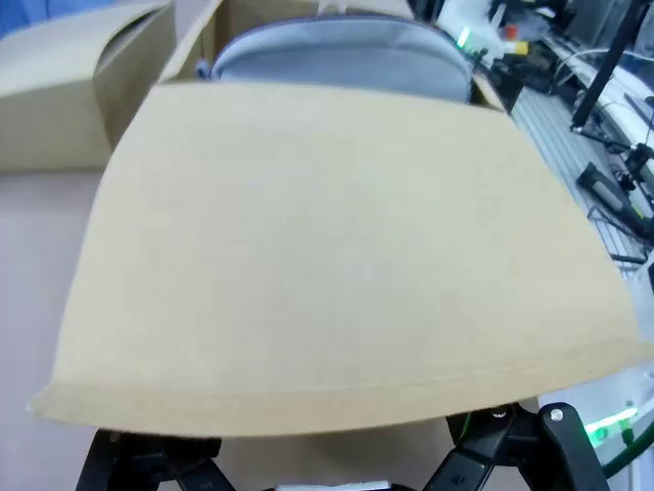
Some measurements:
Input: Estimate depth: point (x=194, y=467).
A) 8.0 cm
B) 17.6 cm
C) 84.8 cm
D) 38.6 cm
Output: A)
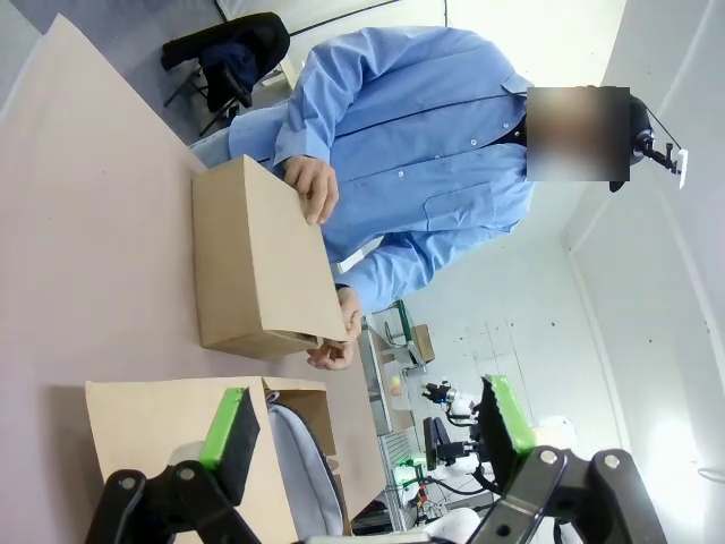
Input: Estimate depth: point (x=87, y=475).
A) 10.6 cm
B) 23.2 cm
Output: B)
